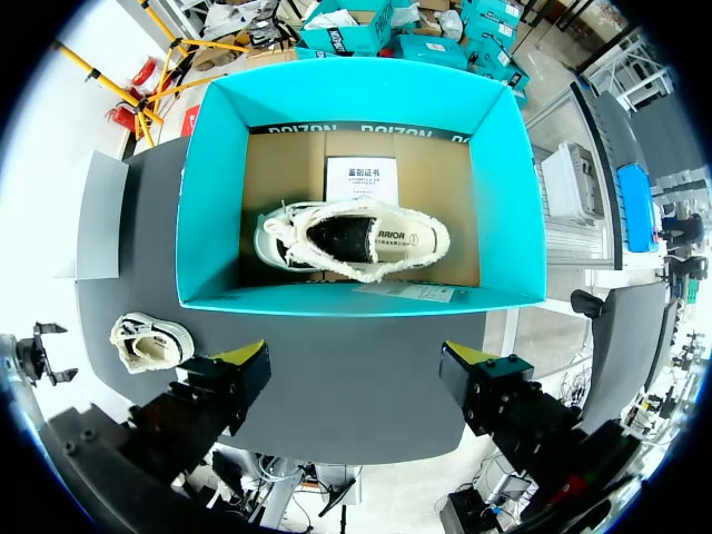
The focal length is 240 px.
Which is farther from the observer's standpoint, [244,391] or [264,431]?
[264,431]

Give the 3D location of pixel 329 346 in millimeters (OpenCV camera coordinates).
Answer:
(-43, 127, 350)

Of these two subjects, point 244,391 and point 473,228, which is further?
point 473,228

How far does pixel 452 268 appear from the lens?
0.346 metres

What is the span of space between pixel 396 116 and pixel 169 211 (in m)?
0.450

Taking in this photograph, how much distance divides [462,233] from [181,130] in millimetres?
1886

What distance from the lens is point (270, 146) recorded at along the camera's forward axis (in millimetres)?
342

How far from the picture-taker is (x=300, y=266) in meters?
0.300

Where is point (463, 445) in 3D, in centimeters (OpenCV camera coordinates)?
(70.0, 119.2, 108.2)

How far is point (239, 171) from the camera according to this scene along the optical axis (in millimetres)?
323

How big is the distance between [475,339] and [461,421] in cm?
18.1

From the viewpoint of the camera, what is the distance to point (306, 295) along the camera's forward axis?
0.257 metres

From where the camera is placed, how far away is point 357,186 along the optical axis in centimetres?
34.9

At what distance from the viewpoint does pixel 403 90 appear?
0.246 meters

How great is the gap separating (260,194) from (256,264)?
11.3 cm

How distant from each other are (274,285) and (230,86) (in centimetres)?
30.1

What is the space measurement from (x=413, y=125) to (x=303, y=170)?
0.191 meters

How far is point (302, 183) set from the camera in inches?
13.63

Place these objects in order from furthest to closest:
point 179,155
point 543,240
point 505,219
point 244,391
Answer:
point 179,155 > point 505,219 > point 543,240 > point 244,391

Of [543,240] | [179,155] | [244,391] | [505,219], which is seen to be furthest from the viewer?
[179,155]

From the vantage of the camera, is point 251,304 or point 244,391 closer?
point 244,391

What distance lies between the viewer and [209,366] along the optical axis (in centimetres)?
7.0

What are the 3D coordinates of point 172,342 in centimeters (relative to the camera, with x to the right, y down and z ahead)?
(-32.9, 13.8, 30.6)
